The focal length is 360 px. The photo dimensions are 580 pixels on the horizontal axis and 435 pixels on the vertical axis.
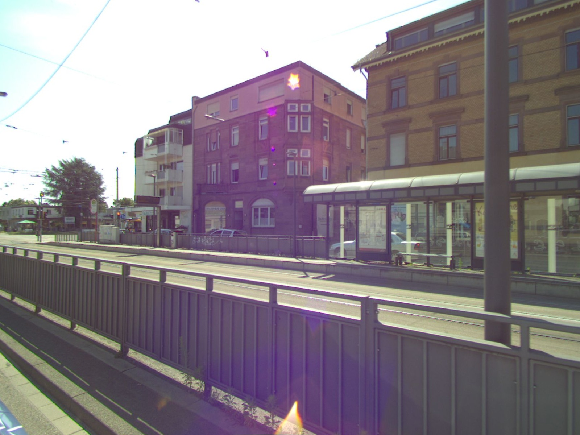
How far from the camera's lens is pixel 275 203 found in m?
30.1

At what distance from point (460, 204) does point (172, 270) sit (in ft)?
67.9

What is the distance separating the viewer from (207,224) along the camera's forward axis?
114 ft

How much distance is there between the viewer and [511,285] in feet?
30.8

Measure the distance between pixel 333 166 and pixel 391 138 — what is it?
8.90m

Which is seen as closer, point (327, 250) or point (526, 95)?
point (526, 95)

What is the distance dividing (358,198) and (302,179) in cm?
1638

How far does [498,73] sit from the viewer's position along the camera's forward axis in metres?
1.76

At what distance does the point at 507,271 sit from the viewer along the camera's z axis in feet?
37.5

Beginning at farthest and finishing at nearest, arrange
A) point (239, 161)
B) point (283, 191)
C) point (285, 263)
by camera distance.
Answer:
point (239, 161) → point (283, 191) → point (285, 263)

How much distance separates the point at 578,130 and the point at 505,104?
2447 centimetres

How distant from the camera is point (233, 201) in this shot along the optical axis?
110 feet

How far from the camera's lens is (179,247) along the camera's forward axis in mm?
22145

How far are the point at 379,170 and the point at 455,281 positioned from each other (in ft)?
49.6

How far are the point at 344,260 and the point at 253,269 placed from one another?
3832mm

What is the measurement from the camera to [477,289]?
9.70 metres

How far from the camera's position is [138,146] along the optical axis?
4443 centimetres

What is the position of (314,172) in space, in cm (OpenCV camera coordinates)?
(203, -366, 3034)

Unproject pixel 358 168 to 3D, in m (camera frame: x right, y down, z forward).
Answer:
(6.82, -4.79, 36.56)

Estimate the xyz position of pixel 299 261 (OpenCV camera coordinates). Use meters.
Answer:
(0.34, 1.62, 13.65)

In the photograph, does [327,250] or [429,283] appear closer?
[429,283]

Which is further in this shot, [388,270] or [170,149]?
[170,149]

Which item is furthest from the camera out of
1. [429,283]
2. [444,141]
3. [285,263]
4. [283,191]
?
[283,191]
